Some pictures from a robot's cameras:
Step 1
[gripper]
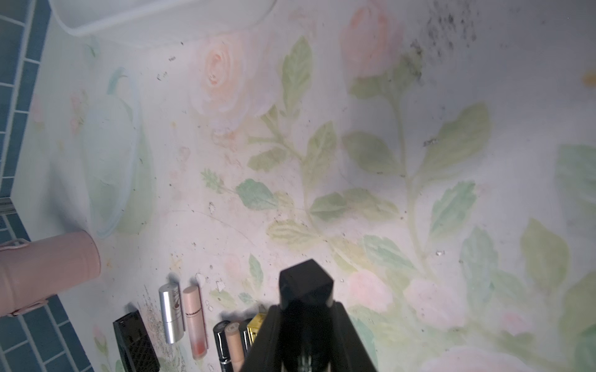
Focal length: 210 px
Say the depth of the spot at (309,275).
I'd say 0.079 m.
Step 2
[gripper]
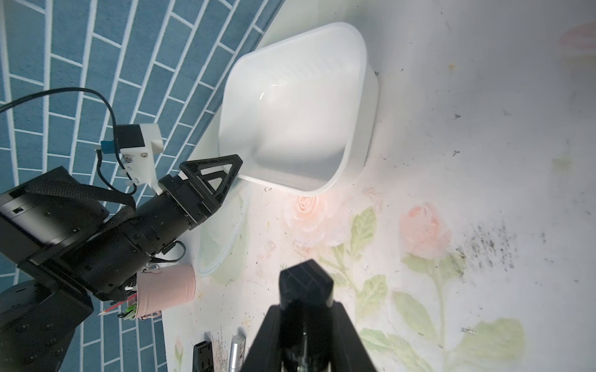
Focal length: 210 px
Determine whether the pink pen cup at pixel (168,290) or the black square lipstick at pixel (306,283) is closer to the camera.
The black square lipstick, it seems.
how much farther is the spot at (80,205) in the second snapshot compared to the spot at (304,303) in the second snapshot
Looks like 0.127 m.
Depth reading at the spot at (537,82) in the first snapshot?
The camera is 0.128 m from the spot at (537,82) in the first snapshot.
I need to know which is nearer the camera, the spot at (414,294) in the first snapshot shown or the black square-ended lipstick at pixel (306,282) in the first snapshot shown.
It looks like the black square-ended lipstick at pixel (306,282) in the first snapshot shown is nearer.
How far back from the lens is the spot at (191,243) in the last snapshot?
Depth: 0.550 m.
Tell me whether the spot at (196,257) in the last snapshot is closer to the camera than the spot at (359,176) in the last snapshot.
No
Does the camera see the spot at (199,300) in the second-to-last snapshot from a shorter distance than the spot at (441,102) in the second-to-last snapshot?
No
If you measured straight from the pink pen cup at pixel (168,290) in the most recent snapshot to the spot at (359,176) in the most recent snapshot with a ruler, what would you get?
About 0.494 m, straight-line.
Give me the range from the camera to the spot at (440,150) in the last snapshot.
Estimated at 0.206 m.
